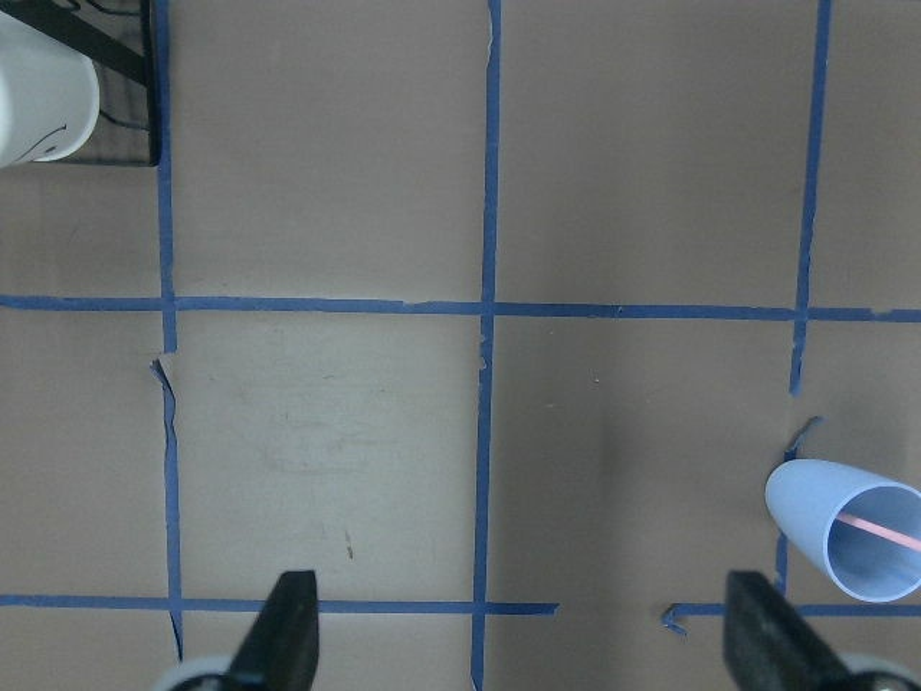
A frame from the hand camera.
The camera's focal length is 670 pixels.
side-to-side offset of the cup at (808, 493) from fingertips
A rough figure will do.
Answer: 0.22 m to the right
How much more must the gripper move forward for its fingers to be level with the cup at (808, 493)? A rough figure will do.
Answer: About 0.30 m
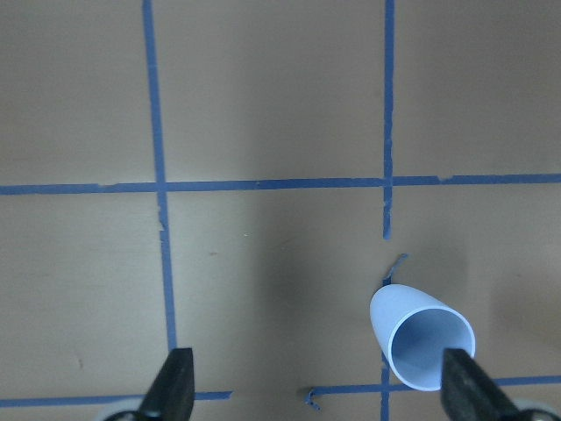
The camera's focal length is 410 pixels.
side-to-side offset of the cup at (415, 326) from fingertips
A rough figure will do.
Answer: 0.13 m to the right
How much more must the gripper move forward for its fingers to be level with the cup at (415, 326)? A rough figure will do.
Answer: About 0.27 m
